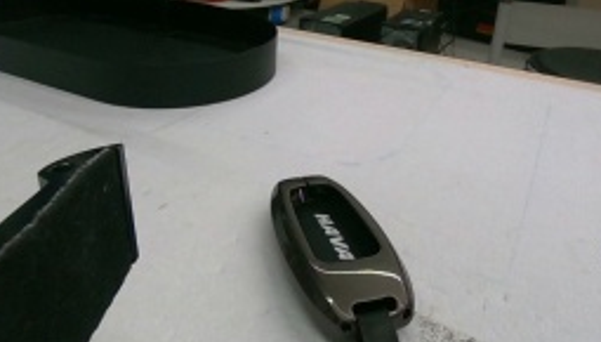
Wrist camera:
The distance between the lens and the spot at pixel 140,199 is nine inches.
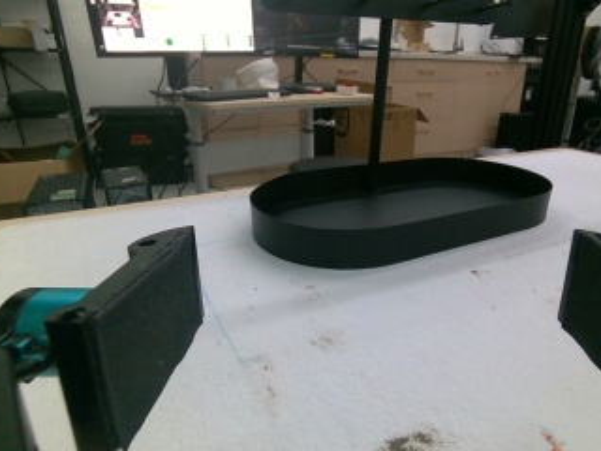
The distance between the lens and the spot at pixel 226,64 is seventy-six inches.
